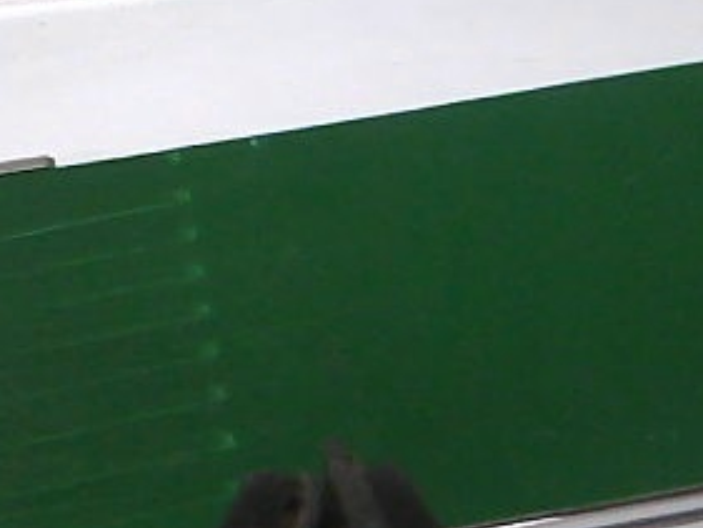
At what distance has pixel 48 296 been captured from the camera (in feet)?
1.145

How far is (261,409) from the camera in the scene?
32.2 centimetres

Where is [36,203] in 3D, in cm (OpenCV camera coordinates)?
(-9.6, -1.8, 37.2)

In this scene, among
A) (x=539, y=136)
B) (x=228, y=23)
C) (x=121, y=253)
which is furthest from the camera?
(x=228, y=23)

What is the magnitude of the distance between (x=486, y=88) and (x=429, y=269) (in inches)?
6.86

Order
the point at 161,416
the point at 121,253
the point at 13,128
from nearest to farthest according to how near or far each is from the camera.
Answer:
the point at 161,416, the point at 121,253, the point at 13,128

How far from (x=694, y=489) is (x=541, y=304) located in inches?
2.60

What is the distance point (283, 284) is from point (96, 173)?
7.5 cm

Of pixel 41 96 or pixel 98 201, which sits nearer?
pixel 98 201

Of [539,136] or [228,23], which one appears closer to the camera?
[539,136]

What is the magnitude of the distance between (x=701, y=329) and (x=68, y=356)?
6.81 inches

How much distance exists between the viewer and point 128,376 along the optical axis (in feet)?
1.084

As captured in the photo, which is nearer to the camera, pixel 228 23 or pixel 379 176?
pixel 379 176

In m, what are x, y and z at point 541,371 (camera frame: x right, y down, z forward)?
(0.051, 0.029, 0.329)

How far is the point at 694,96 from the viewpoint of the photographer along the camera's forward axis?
15.60 inches

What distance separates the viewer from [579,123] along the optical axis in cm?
39.0

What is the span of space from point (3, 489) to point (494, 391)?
129 mm

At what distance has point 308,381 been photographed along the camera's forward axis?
32.8 centimetres

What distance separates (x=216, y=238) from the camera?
14.23 inches

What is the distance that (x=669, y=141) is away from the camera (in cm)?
38.4

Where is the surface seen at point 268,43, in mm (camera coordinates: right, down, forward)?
(-36, -95, 528)

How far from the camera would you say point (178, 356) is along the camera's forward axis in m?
0.334

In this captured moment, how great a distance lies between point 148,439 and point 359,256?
0.082 metres
